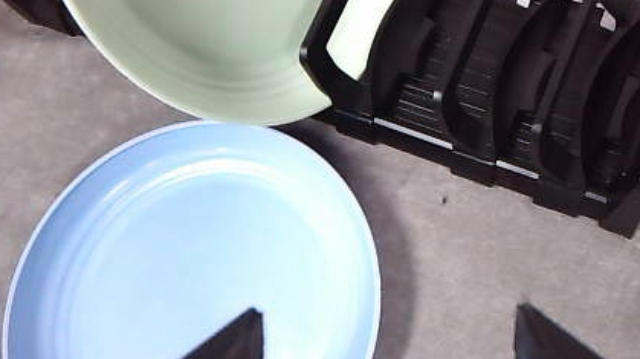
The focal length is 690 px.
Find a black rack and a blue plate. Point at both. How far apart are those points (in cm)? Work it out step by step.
Black rack: pixel (527, 74), depth ≈ 36.9 cm
Blue plate: pixel (200, 223), depth ≈ 38.1 cm
Difference across the image ≈ 19.6 cm
Depth difference = 38.1 - 36.9 = 1.2 cm
Distance = √(difference across the image² + depth difference²) = √(19.6² + 1.2²) = 19.6 cm
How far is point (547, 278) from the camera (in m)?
0.346
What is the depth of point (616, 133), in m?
0.344
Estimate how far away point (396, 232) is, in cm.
36.9
